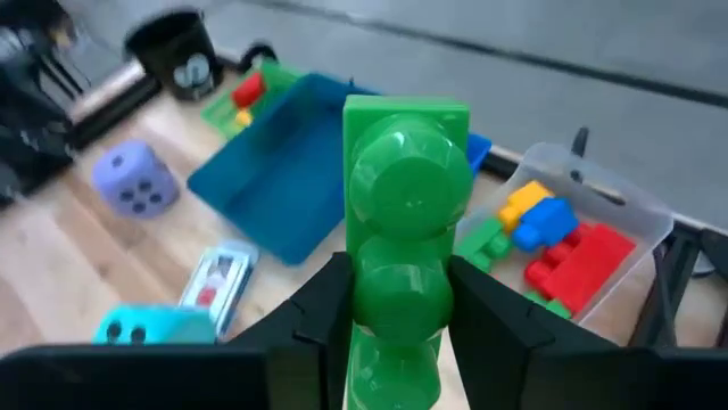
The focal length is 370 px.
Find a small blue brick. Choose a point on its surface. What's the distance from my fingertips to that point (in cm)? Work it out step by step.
Where the fingertips would meet: at (399, 269), depth ≈ 10.9 cm
Small blue brick: at (549, 221), depth ≈ 36.0 cm
Ahead = object depth - fingertip depth = 36.0 - 10.9 = 25.1 cm
Right of the fingertips ≈ 17.2 cm
Down from the fingertips ≈ -0.4 cm
Straight-line distance = √(ahead² + right² + down²) = √(25.1² + 17.2² + (-0.4)²) = 30.4 cm
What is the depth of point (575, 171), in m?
0.371
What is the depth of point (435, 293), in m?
0.088
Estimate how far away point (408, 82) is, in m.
2.022
